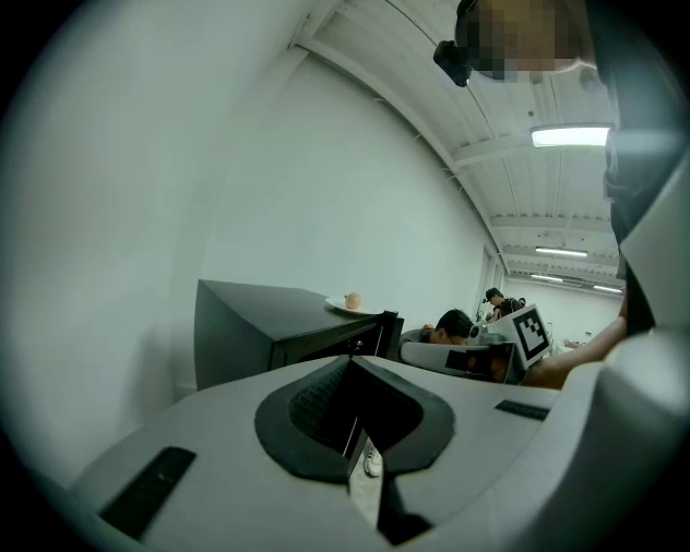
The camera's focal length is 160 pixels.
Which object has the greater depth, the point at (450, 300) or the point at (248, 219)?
point at (450, 300)
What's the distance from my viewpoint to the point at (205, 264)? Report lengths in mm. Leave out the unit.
647
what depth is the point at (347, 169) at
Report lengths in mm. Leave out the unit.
1004
